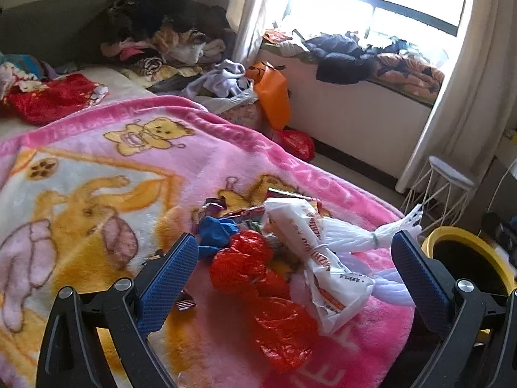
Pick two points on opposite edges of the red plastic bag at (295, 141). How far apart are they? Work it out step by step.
Real size ≈ 30.9 cm
Endpoints: (277, 131), (315, 153)
Size in pixels = sqrt((315 - 277)^2 + (153 - 131)^2) = 44 px
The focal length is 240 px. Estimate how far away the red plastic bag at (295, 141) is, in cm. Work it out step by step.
Depth = focal length * real size / size in pixels = 240 * 30.9 / 44 = 168.5 cm
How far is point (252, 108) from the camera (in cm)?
145.9
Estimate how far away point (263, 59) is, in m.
1.780
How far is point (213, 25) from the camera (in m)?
1.515
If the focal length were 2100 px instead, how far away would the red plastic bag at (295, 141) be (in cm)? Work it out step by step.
Depth = focal length * real size / size in pixels = 2100 * 30.9 / 44 = 1474.8 cm
